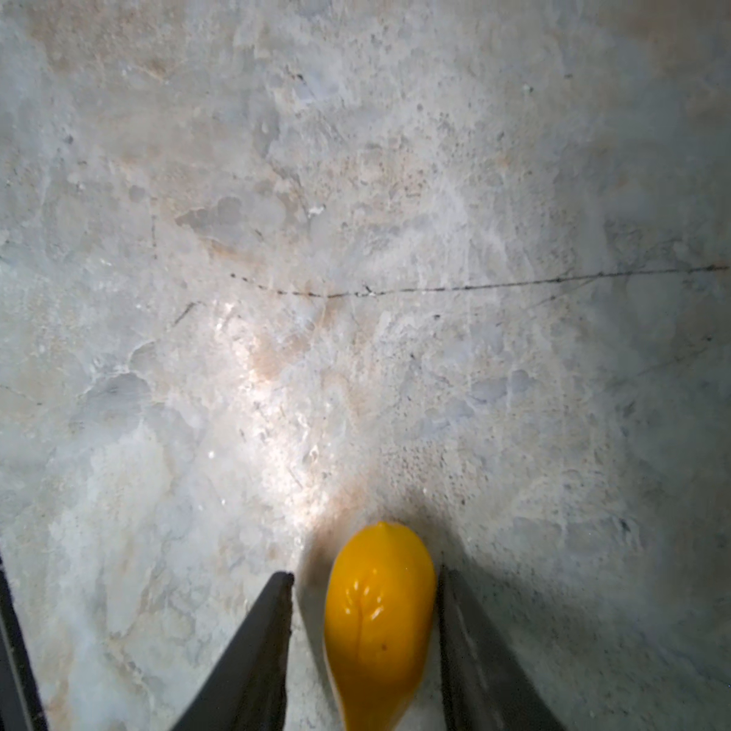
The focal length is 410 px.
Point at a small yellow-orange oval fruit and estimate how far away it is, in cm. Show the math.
Position in the image: (379, 600)
Opposite edges: (325, 621), (429, 633)
Apparent size = sqrt((429 - 325)**2 + (633 - 621)**2) = 105 px
Physical size ~ 2.1 cm
Depth = focal length * physical size / apparent size = 410 * 2.1 / 105 = 8.2 cm
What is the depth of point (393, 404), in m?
0.102
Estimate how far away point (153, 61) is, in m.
0.119
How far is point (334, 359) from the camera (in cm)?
10.5
